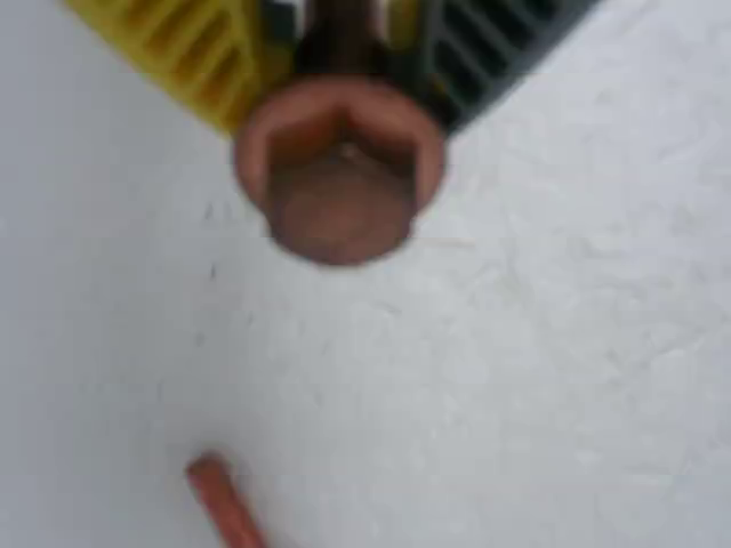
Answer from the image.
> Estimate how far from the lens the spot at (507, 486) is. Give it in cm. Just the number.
23.4
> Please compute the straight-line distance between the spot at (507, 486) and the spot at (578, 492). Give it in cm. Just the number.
3.1
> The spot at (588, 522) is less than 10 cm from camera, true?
no
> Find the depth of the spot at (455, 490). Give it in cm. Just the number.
23.5
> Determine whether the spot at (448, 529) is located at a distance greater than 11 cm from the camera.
yes
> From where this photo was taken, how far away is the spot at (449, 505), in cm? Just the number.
23.3
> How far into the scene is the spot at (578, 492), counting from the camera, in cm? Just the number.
23.3
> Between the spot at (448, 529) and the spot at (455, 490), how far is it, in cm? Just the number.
1.6
